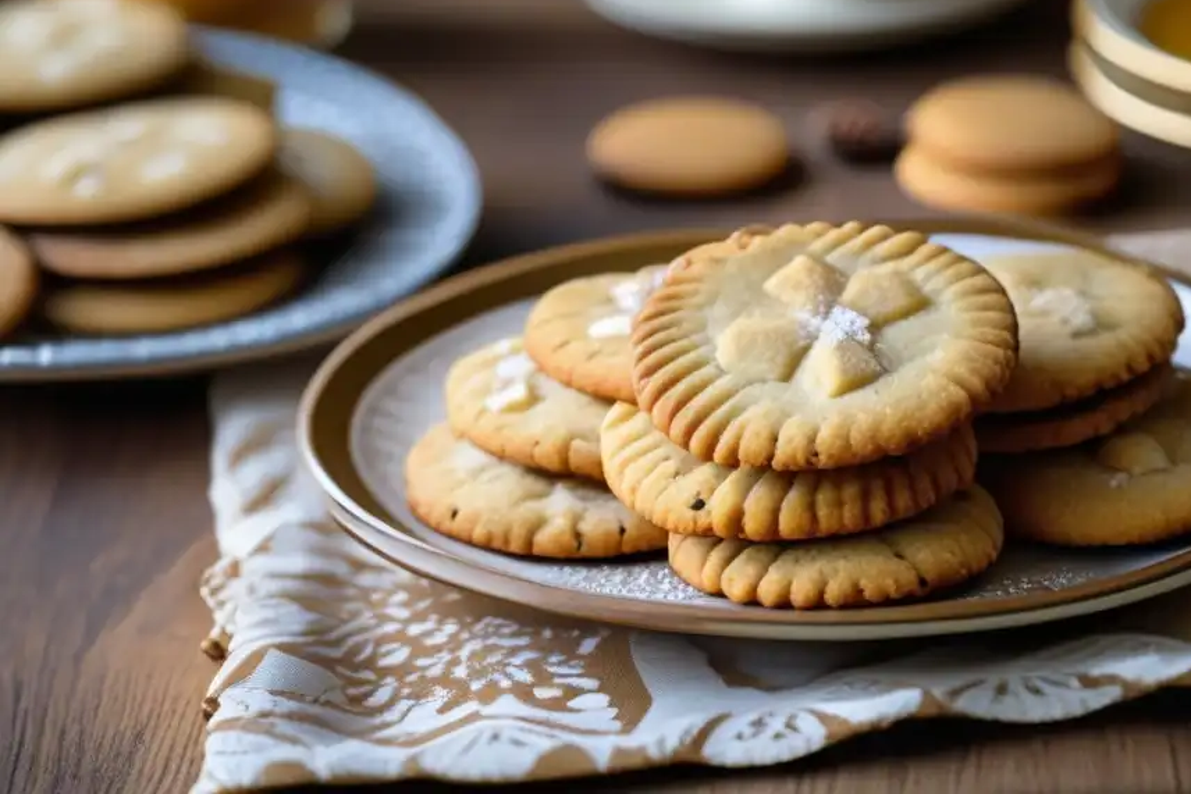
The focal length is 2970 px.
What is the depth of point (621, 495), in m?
0.58
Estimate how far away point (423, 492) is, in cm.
60.6
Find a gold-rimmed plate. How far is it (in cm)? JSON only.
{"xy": [649, 594], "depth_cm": 58.1}
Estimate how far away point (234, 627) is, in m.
0.60
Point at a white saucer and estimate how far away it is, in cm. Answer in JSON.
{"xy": [809, 10], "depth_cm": 87.1}
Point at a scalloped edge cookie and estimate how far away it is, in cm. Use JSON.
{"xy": [846, 405], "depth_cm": 56.5}
